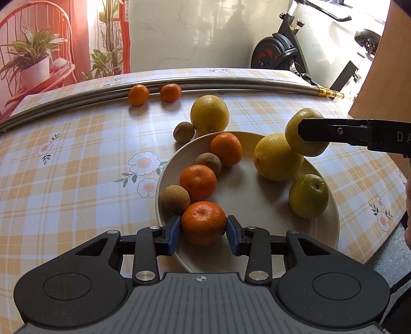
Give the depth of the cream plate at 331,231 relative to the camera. That's 163 millimeters.
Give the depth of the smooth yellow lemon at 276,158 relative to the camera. That's 192 millimeters.
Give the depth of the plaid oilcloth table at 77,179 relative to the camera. That's 198 millimeters.
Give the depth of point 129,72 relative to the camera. That's 1080 millimeters.
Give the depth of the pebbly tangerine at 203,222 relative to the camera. That's 131 millimeters.
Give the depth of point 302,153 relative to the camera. That's 161 millimeters.
